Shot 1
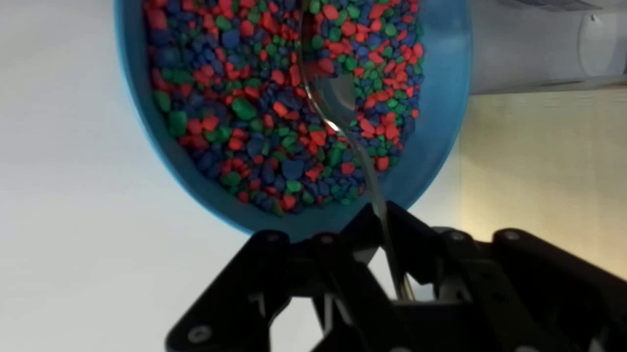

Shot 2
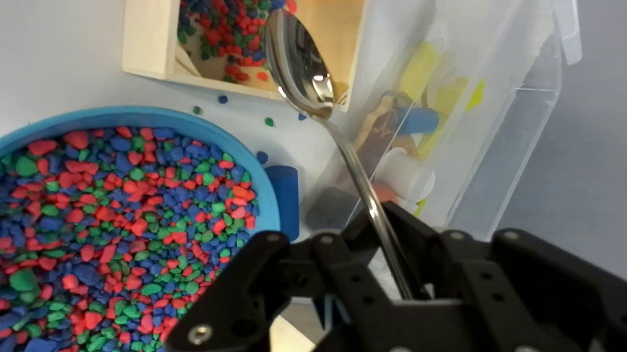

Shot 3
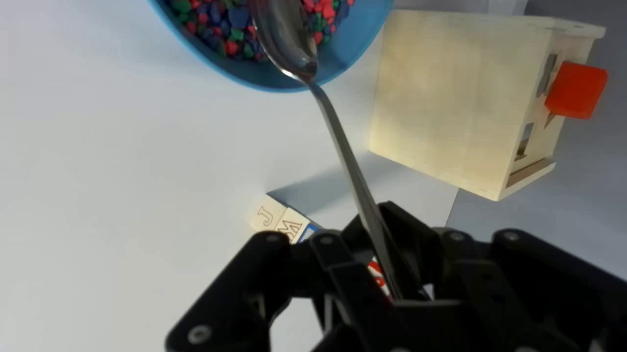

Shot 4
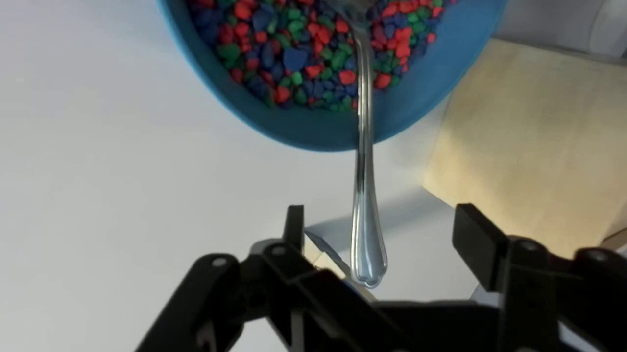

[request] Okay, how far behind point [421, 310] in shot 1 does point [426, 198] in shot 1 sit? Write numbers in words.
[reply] Twenty centimetres.
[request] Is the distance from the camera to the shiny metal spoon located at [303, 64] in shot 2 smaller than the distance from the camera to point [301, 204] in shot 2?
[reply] Yes.
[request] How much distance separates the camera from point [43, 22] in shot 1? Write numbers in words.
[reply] Sixteen centimetres.
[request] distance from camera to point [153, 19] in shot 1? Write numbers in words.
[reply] Fourteen centimetres.
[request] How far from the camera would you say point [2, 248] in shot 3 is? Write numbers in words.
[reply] Twenty centimetres.
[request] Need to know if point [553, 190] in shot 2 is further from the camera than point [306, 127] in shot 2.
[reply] Yes.
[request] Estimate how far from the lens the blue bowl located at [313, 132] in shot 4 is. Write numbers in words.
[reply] Eighteen centimetres.
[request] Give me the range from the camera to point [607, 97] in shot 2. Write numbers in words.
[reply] Fifty-nine centimetres.
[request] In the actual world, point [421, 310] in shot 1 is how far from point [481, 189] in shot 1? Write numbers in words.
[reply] Twenty-three centimetres.
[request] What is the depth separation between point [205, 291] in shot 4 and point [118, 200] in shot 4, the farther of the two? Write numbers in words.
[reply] Ten centimetres.
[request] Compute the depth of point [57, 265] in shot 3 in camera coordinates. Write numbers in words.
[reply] Twenty-two centimetres.
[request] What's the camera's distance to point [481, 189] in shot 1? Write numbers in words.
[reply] Thirty centimetres.
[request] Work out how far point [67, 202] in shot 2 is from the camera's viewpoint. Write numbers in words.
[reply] Seventeen centimetres.
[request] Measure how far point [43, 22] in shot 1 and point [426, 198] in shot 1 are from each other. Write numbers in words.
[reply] Twenty-six centimetres.
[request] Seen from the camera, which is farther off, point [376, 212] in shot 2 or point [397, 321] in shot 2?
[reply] Point [376, 212] in shot 2.
